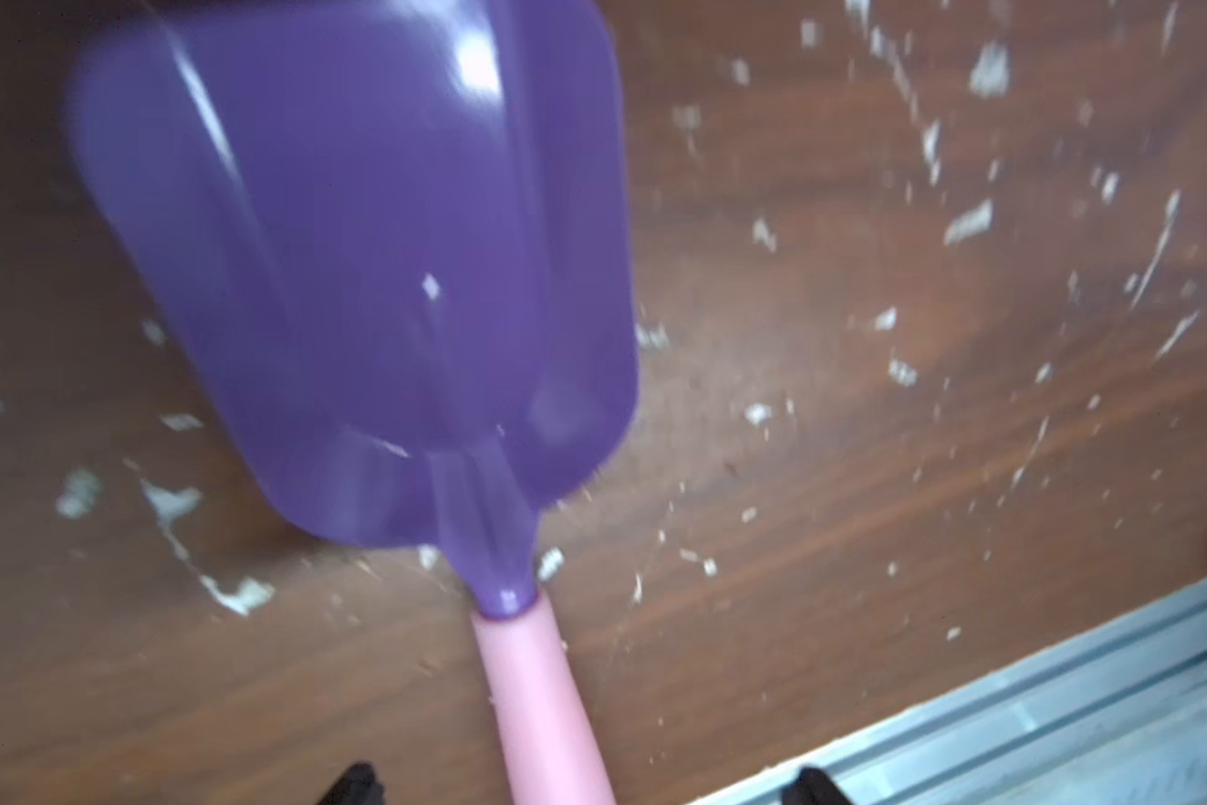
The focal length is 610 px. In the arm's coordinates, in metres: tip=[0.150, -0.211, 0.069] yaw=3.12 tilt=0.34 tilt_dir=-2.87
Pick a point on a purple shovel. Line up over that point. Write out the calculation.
Purple shovel: pixel (354, 156)
Where the gripper would land: (511, 577)
Gap right in the image ≈ -0.022 m
Gap up in the image ≈ 0.081 m
Image right, in the arm's axes = (cos(yaw), sin(yaw)) = (cos(3.12), sin(3.12)) = (-1.000, 0.022)
Image up, in the arm's axes = (-sin(yaw), cos(yaw)) = (-0.022, -1.000)
Move = gap right * image right + gap up * image up = -0.022 * (-1.000, 0.022) + 0.081 * (-0.022, -1.000) = (0.020, -0.081) m
Goal = tip + move = (0.150, -0.211) + (0.020, -0.081) = (0.170, -0.292) m
Length of the move = sqrt(0.020^2 + (-0.081)^2) = 0.083 m
Lined up before the move (within 0.02 m)? 0.083 >= 0.02, so no
